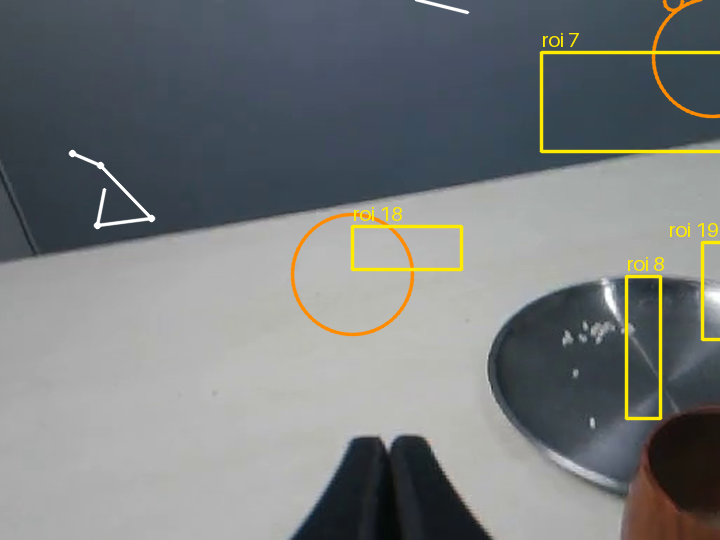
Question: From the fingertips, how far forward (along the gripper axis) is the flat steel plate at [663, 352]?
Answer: around 0.293 meters

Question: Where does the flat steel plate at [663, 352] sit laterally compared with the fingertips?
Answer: right: 0.175 meters

